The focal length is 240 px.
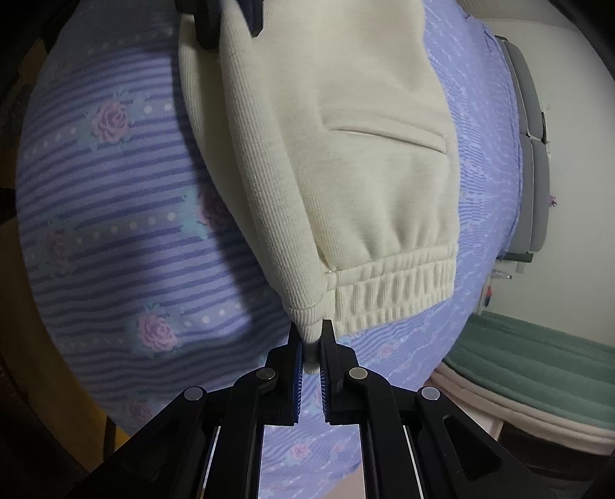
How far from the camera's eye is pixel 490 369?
1.063m

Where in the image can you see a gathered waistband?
(388, 291)

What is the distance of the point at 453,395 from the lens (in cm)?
106.7

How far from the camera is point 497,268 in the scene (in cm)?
169.0

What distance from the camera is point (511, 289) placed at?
5.315 ft

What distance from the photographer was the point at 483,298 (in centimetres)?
175.7
